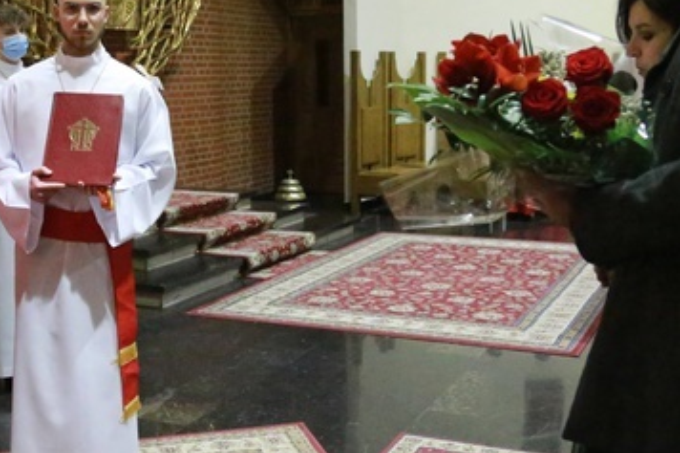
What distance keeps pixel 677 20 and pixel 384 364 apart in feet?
9.21

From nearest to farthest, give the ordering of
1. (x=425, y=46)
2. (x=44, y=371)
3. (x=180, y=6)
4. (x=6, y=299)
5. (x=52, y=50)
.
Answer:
(x=44, y=371)
(x=6, y=299)
(x=52, y=50)
(x=180, y=6)
(x=425, y=46)

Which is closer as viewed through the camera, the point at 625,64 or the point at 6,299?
the point at 625,64

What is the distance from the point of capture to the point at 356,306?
615cm

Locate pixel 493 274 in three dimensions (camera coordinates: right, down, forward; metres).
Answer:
(1.08, 0.34, 7.11)

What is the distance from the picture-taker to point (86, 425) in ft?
10.2

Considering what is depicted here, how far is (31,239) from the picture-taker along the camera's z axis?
3.08 m

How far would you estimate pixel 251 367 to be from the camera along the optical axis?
491cm

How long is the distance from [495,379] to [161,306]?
92.7 inches

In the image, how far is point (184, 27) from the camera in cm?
892

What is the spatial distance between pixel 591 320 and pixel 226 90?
5297mm

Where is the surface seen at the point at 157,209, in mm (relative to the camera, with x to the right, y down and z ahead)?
(-595, -56, 3215)

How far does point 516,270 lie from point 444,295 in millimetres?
972

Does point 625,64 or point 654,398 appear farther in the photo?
point 625,64

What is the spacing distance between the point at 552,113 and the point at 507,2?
10.7 meters

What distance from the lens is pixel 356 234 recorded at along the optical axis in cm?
905

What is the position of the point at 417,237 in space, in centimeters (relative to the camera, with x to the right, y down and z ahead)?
(66, 10, 871)

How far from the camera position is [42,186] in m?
2.98

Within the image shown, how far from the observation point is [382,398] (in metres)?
4.46

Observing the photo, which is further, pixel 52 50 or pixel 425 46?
pixel 425 46

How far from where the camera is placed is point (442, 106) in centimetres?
177

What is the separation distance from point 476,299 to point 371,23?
4.89 meters

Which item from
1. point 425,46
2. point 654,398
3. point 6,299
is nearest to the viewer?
point 654,398
